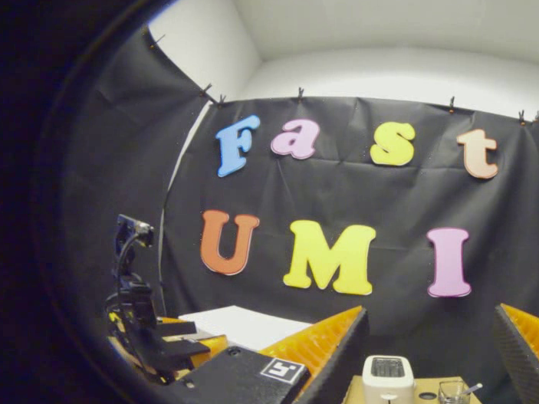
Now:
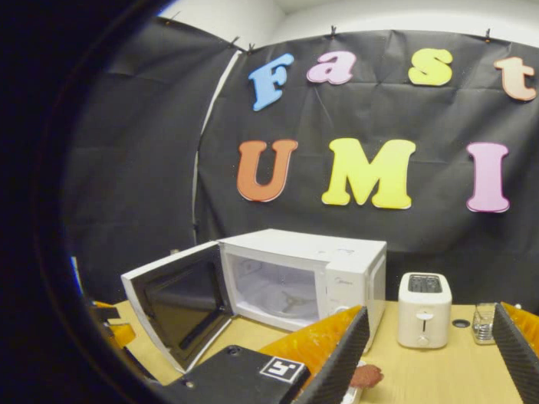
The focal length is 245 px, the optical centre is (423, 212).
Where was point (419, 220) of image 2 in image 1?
[380, 306]
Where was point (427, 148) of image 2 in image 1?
[387, 234]
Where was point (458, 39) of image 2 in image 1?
[422, 110]
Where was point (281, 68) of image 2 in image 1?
[246, 131]
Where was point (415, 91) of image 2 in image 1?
[377, 172]
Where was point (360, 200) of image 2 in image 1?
[321, 284]
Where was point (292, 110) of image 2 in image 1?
[255, 183]
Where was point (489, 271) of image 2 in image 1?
[453, 351]
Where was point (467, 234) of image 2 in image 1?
[428, 319]
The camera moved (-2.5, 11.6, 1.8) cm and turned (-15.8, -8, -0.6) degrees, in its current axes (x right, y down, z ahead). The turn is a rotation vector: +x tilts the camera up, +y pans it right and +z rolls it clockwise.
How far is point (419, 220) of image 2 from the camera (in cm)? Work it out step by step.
Match in image 1: (380, 306)
Lens distortion: too large to triangulate
Depth by eye ~ 93.5 cm
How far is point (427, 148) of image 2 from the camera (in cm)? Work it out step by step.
Match in image 1: (387, 234)
Lens distortion: too large to triangulate
Depth by eye ~ 94.2 cm
